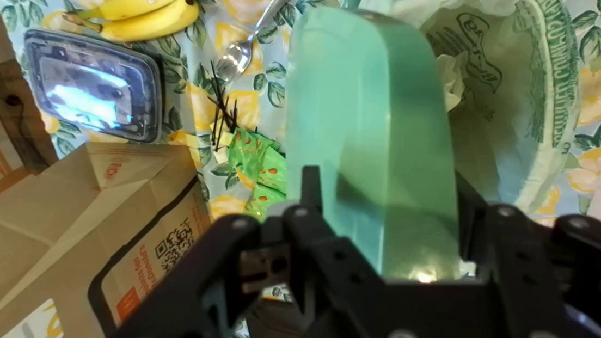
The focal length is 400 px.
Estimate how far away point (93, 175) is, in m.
0.646
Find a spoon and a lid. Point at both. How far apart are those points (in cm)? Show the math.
Spoon: at (233, 62), depth ~ 56.1 cm
Lid: at (93, 78), depth ~ 57.8 cm
Offset across the image ~ 20.6 cm
Depth offset = 57.8 - 56.1 = 1.7 cm
Total distance = sqrt(offset across the image**2 + depth offset**2) = sqrt(20.6**2 + 1.7**2) = 20.7 cm
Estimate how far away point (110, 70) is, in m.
0.566
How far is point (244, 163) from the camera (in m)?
0.610
